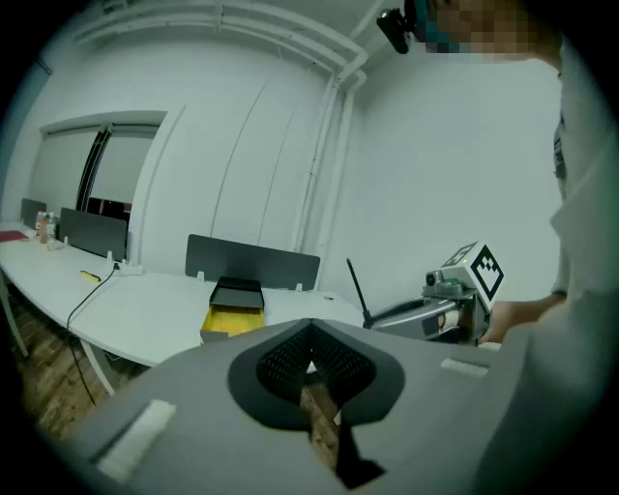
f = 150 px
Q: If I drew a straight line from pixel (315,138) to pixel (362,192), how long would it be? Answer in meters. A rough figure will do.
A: It's about 0.56m.
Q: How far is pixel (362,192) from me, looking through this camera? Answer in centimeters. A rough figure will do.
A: 111cm or so.
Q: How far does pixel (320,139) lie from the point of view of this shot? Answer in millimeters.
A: 963mm, roughly.
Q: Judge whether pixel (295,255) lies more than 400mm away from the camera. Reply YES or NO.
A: YES
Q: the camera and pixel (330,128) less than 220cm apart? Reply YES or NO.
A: YES
